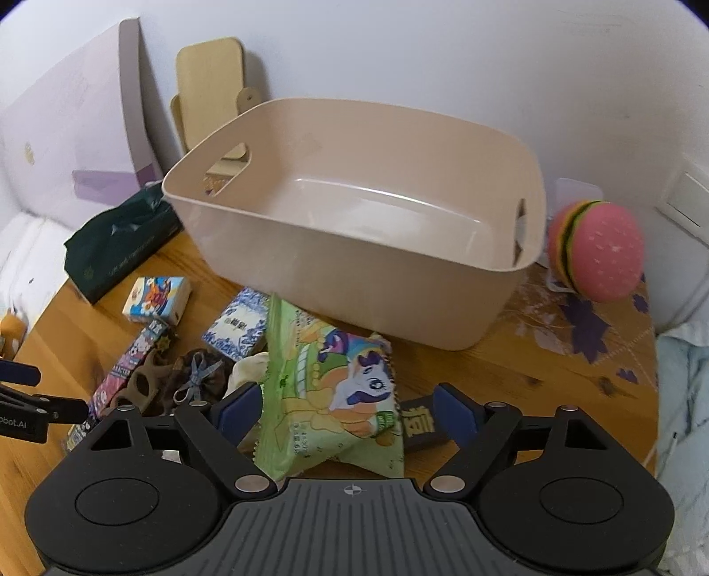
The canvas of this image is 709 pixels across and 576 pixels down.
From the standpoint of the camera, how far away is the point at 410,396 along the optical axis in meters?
0.253

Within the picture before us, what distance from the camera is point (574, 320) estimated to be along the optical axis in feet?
0.921

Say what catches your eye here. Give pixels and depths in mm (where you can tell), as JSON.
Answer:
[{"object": "green pony snack pouch", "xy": [337, 390]}, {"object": "empty beige bin", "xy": [355, 288]}, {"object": "pink burger toy", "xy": [596, 251]}, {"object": "small black packet", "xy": [421, 428], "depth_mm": 217}]

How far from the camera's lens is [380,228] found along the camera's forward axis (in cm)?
36.4

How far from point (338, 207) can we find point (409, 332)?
200 millimetres

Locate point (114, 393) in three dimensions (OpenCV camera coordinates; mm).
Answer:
(-218, 77, 226)

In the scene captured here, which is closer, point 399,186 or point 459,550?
point 459,550

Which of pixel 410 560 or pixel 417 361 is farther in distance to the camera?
pixel 417 361

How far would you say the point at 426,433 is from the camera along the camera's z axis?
21.4 centimetres

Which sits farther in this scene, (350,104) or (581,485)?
(350,104)

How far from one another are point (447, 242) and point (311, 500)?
33.2 centimetres

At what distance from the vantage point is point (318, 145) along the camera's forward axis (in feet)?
1.256

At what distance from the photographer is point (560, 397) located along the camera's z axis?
0.787 ft

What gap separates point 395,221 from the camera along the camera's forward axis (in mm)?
368

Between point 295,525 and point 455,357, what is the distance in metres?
0.243

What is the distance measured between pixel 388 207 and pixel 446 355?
0.649 ft

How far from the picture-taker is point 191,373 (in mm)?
244

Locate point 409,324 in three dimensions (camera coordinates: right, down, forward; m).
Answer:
(0.038, 0.014, 0.254)
